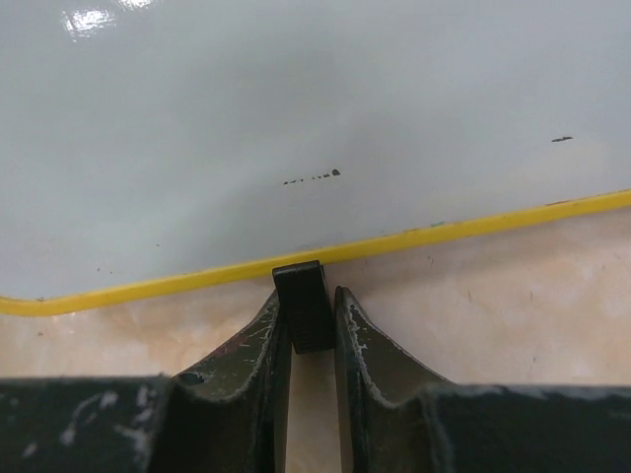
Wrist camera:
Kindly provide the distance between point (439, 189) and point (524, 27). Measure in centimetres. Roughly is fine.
That's roughly 5 centimetres.
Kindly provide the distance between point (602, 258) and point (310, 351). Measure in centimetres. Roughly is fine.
That's roughly 11 centimetres.
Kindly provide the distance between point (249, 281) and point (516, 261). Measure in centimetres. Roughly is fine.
That's roughly 10 centimetres.
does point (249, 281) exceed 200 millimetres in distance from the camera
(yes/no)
no
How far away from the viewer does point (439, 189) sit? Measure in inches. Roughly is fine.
Around 5 inches.
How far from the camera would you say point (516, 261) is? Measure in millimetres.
Roughly 153 millimetres from the viewpoint.
